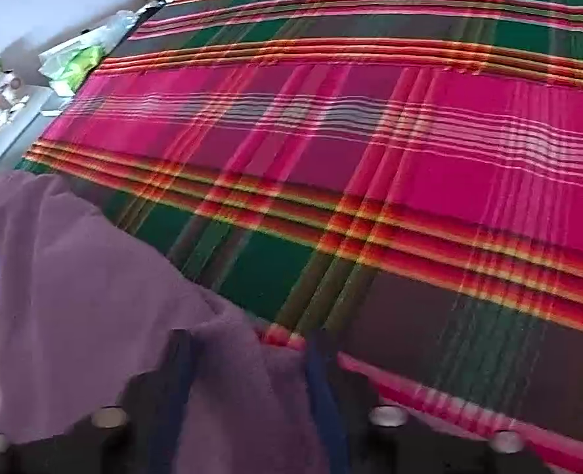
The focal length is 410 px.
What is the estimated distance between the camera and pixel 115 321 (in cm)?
15.3

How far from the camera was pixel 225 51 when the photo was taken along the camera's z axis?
307 mm

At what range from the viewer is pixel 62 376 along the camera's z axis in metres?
0.15

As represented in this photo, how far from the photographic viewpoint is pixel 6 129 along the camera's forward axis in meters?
0.90

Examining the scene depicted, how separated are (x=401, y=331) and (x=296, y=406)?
0.05m

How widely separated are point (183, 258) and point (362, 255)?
91 mm

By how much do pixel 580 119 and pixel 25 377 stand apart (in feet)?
1.04

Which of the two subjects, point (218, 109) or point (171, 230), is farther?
point (218, 109)

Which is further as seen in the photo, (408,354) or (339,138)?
(339,138)

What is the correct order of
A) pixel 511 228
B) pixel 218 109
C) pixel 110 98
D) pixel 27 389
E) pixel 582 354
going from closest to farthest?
pixel 582 354
pixel 511 228
pixel 27 389
pixel 218 109
pixel 110 98

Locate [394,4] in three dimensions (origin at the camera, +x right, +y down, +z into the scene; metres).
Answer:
(0.083, -0.175, 0.261)

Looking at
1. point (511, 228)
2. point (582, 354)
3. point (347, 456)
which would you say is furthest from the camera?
point (511, 228)

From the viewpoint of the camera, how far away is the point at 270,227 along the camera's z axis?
7.42 inches

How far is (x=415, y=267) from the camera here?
15.1 centimetres

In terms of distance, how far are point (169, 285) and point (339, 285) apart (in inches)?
2.72

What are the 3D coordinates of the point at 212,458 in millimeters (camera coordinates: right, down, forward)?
(-24, 72, 115)

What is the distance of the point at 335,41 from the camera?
258 mm

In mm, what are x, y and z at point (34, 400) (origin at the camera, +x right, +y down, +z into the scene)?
(-129, 86, 163)

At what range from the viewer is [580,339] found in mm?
110

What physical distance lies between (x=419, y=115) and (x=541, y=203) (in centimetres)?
7.9

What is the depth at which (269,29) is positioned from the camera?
0.30m

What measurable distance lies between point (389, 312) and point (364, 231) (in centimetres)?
3.9

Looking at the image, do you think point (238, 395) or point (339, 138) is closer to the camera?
point (238, 395)
